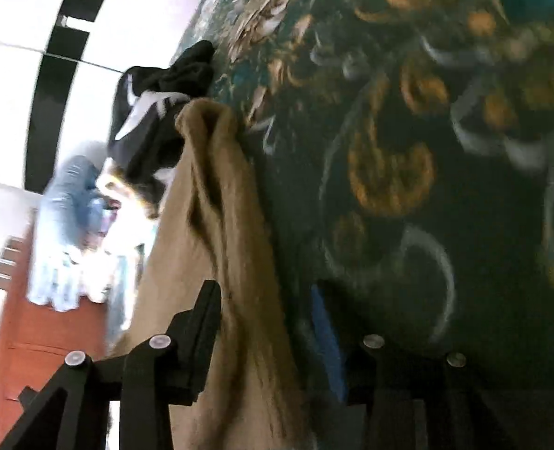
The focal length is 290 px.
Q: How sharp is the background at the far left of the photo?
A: The background at the far left is blurry, with little fine detail visible.
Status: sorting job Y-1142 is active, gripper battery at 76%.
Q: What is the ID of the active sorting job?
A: The active sorting job is Y-1142.
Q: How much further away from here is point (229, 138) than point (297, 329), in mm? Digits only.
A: 87
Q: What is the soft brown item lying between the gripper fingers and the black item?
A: A piece of brown fabric
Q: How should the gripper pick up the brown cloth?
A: Pinch a raised fold gently, then lift slowly
